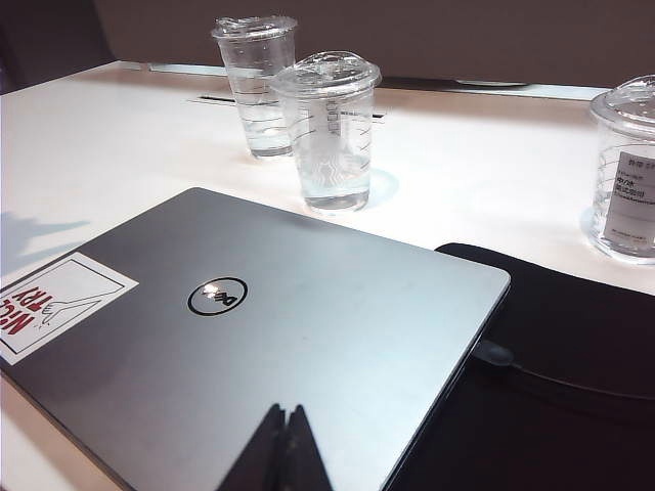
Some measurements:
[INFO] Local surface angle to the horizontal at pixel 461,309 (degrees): 1
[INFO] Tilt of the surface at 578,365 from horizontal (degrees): 0
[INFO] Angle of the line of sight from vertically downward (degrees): 57
